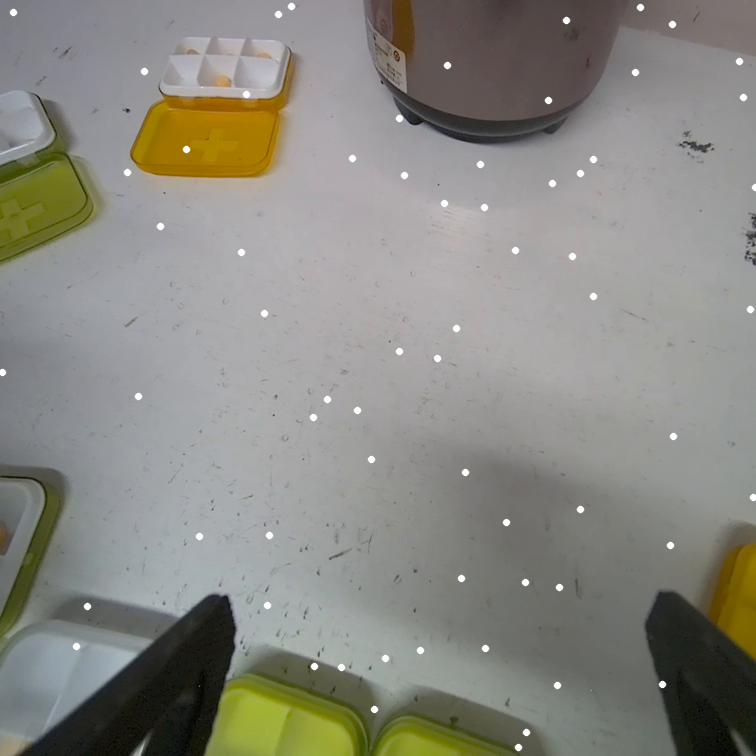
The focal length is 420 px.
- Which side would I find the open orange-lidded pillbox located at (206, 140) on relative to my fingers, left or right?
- Left
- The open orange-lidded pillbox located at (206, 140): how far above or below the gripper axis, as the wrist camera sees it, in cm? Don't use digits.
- Up nine centimetres
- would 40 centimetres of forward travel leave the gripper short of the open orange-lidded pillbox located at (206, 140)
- No
